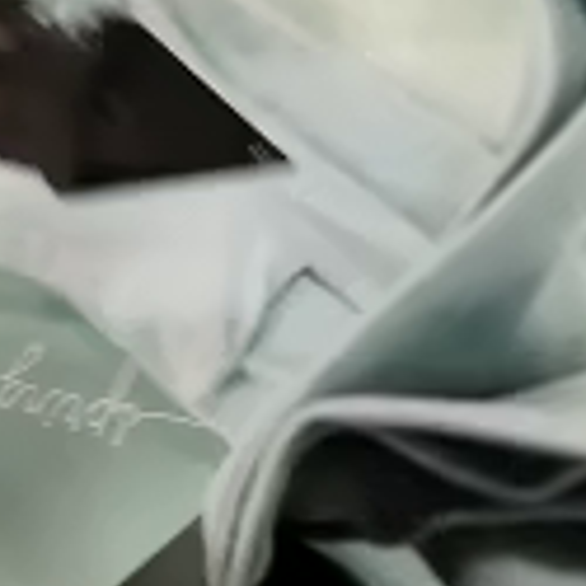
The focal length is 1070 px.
The spot at (44, 527) and the spot at (457, 30): which of them is farther from the lens? spot at (44, 527)
which of the spot at (396, 30) and the spot at (58, 382) does the camera see from farther away spot at (58, 382)
What's the distance to the spot at (180, 433) from the camera position, in millimetres? Number only. 498
Estimate depth: the spot at (11, 316). Report lengths in millimetres. Number only. 565
How far away from the viewer does the spot at (100, 532) sit, in millimetres? Number only. 520
How far do you reckon the spot at (180, 433) is from the spot at (44, 527), in millimetres? Number only. 101
